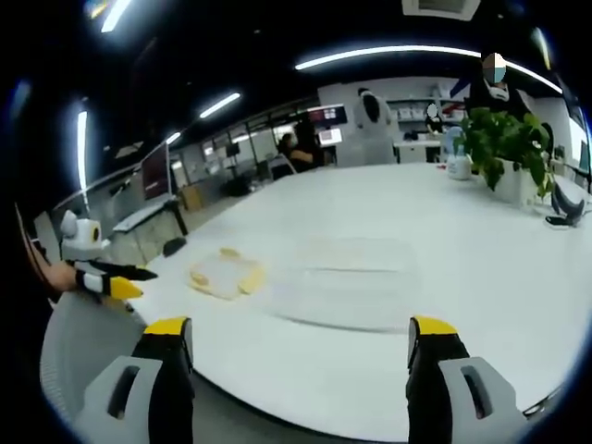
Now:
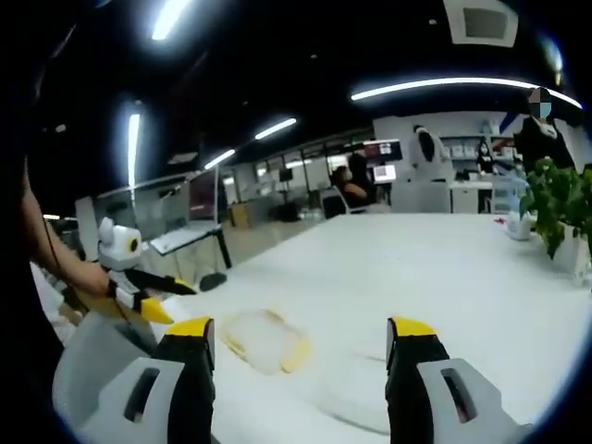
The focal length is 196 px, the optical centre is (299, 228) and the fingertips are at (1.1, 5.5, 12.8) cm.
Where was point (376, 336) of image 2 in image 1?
[329, 254]
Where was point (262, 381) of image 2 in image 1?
[226, 306]
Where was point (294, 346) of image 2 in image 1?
[251, 273]
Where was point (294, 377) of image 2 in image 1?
[254, 296]
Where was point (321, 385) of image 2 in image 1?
[278, 297]
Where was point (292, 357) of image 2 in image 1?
[251, 282]
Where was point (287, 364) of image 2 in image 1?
[247, 288]
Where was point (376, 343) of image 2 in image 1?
[327, 259]
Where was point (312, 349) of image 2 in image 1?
[267, 272]
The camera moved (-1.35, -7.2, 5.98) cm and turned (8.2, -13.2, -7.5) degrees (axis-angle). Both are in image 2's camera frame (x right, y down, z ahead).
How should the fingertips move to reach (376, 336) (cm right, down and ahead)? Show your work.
In image 1: (329, 254)
Lens distortion: too large to triangulate
Estimated depth ≈ 27.1 cm
Right of the camera ≈ 12.6 cm
Down from the camera ≈ 17.8 cm
From the fingertips = (right, down, depth) - fingertips = (12.6, 17.8, 27.1) - (1.1, 5.5, 12.8) = (11.5, 12.3, 14.3) cm
Between the fingers? no
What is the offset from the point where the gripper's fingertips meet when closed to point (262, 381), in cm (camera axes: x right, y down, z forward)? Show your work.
In image 1: (226, 306)
Lens distortion: too large to triangulate
Estimated depth ≈ 21.7 cm
Right of the camera ≈ -5.5 cm
Down from the camera ≈ 22.3 cm
From the fingertips = (right, down, depth) - fingertips = (-5.5, 22.3, 21.7) - (1.1, 5.5, 12.8) = (-6.6, 16.8, 8.9) cm
Between the fingers? no
